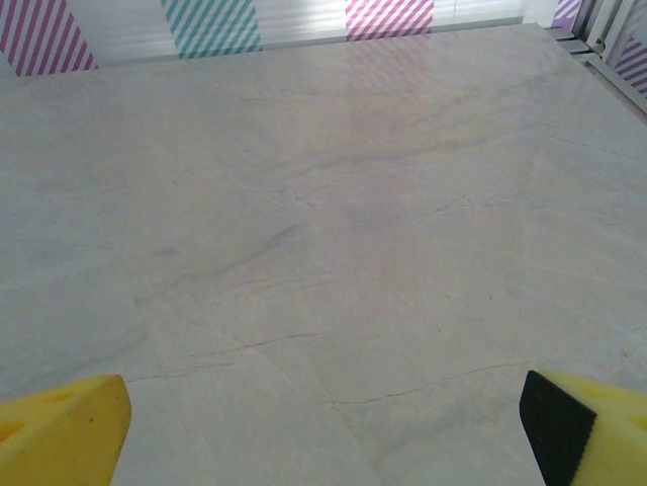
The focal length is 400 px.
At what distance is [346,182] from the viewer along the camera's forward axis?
25.2 centimetres

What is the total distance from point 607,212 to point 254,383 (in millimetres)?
208

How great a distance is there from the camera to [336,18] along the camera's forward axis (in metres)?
0.393

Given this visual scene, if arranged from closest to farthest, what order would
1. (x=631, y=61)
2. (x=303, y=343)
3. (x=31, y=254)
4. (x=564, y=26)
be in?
(x=303, y=343) → (x=31, y=254) → (x=631, y=61) → (x=564, y=26)

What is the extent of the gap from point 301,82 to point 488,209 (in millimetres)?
201

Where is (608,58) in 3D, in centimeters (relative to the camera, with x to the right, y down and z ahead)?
(27.5, -17.7, 37.4)

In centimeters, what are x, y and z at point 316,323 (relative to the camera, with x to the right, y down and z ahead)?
(-0.1, 3.7, 18.8)

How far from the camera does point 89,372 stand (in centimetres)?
18.1

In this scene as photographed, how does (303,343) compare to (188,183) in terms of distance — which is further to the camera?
(188,183)

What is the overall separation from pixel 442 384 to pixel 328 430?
5.1 cm

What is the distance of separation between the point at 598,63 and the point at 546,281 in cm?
27.3

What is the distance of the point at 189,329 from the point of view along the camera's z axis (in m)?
0.191

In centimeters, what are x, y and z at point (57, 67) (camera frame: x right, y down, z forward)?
(-27.2, -18.4, 40.9)

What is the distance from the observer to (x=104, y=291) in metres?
0.211

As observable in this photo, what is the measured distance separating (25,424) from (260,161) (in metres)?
0.225

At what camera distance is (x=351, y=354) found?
0.176 metres

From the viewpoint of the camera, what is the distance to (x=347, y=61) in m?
0.361

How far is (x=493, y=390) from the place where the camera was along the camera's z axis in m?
0.161

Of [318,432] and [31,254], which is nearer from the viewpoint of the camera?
[318,432]

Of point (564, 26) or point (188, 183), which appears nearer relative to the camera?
point (188, 183)

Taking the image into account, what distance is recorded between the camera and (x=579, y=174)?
0.239 metres

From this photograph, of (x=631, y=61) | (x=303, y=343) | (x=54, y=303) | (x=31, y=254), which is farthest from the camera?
(x=631, y=61)

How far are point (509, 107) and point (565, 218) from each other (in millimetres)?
114
